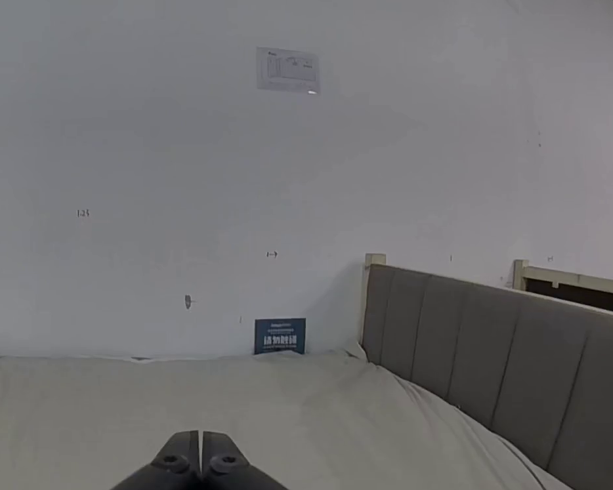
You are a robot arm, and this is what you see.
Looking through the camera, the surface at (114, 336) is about 105 cm away.
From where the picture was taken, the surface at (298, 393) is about 86 cm away.
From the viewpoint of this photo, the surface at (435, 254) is 144 cm away.
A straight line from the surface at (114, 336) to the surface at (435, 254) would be 121 cm long.
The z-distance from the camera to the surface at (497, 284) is 156 cm.
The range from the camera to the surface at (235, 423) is 69 cm.
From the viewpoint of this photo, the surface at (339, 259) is 130 cm away.
